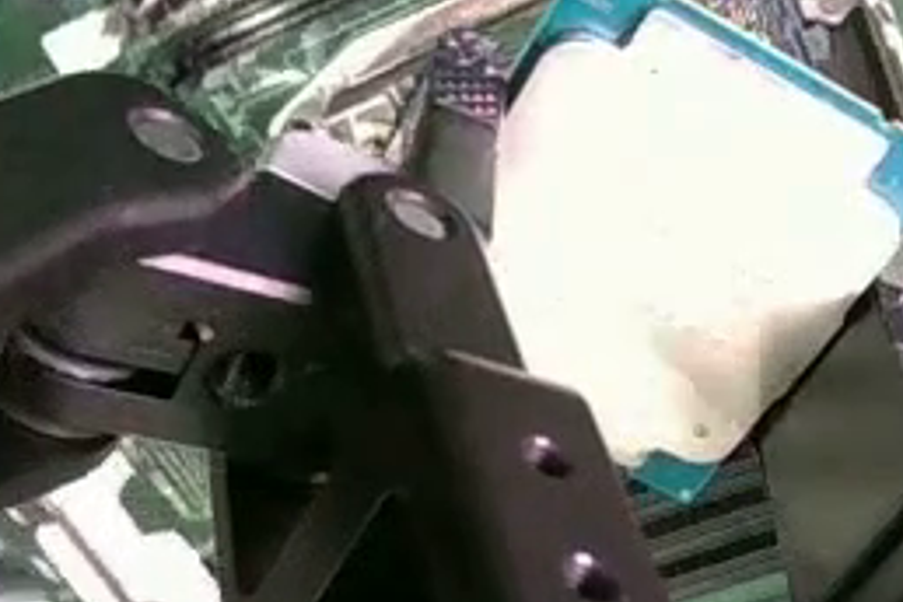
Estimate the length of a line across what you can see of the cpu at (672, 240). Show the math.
True size: about 4.2 cm
Edges: (499, 134), (830, 337)
Apparent size = sqrt((830 - 499)^2 + (337 - 134)^2) = 388 px
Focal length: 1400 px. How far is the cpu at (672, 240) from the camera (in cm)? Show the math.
Depth = focal length * true size / apparent size = 1400 * 4.2 / 388 = 15.2 cm
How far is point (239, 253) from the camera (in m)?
0.104
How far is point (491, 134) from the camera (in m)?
0.133
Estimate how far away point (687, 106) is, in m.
0.138
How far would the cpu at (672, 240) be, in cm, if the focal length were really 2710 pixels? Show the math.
Depth = focal length * true size / apparent size = 2710 * 4.2 / 388 = 29.3 cm
